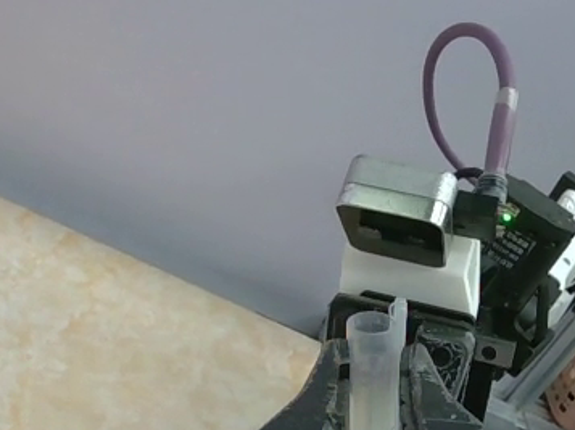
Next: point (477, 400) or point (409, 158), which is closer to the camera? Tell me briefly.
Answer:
Looks like point (477, 400).
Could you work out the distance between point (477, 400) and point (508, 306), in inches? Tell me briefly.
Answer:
Straight line: 2.9 in.
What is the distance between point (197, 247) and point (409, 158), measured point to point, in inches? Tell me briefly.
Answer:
Somewhere around 11.4 in.
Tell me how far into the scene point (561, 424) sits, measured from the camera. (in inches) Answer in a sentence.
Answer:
It's 33.2 in away.
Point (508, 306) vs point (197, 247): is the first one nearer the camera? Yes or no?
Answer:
yes
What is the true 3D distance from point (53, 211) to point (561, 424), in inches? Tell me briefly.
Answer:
Roughly 29.1 in.
